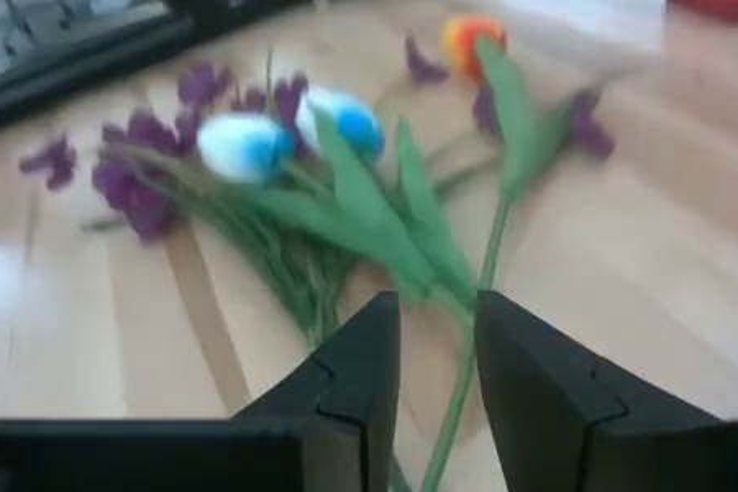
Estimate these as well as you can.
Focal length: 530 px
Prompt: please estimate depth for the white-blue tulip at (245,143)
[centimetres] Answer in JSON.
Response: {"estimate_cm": 24.2}

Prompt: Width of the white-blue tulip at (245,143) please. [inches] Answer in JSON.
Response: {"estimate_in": 1.8}

